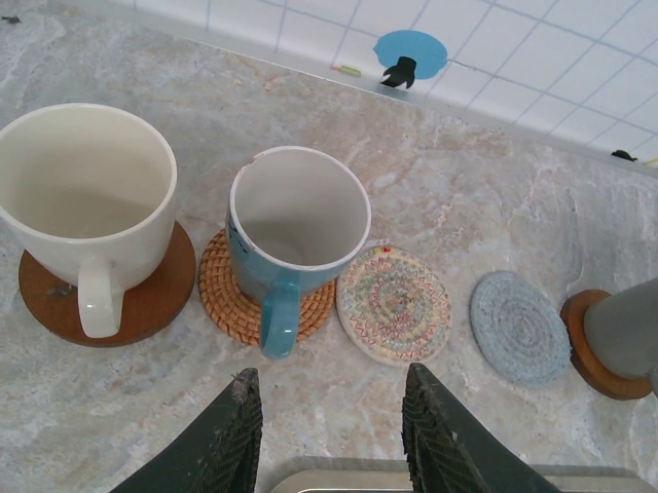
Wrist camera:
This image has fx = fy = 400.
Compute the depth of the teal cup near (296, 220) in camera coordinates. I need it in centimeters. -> 29.6 centimeters
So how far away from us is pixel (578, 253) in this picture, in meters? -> 0.454 meters
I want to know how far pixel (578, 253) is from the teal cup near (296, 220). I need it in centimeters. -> 34.6 centimeters
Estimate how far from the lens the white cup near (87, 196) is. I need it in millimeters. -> 254 millimeters
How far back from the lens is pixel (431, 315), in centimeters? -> 34.5 centimeters
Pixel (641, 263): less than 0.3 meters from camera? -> nope
